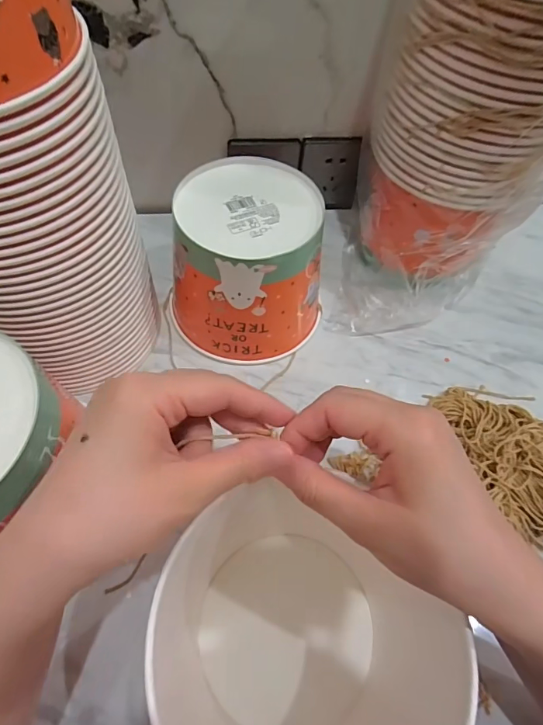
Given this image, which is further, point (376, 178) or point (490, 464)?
point (376, 178)

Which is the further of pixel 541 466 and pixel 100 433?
pixel 541 466

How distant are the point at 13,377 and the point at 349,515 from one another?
205 mm

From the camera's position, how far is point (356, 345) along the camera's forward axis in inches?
18.41

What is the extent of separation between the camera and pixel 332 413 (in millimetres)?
217

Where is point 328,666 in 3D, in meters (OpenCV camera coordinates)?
(0.041, 0.220, 0.312)

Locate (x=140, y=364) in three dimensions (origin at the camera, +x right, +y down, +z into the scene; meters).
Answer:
(-0.133, 0.002, 0.436)

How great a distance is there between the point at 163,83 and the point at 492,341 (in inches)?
17.36

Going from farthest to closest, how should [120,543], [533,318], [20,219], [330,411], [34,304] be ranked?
1. [533,318]
2. [34,304]
3. [20,219]
4. [330,411]
5. [120,543]

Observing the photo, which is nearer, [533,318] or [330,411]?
[330,411]

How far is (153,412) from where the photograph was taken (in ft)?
0.626

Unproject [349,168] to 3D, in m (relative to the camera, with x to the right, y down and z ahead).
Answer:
(0.095, -0.236, 0.527)

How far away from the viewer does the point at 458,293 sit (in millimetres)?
498

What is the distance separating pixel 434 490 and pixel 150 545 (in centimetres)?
12.6

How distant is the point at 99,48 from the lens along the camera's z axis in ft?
1.300

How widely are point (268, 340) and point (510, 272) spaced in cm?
33.0

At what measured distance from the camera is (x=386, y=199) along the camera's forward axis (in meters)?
0.429

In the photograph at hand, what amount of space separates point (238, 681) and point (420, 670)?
13.2 centimetres

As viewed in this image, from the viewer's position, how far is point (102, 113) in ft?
0.970

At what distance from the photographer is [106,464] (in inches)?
7.16

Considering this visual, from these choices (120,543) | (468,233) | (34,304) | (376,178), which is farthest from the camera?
(376,178)

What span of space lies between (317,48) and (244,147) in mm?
122

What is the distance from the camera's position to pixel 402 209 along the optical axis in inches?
16.80
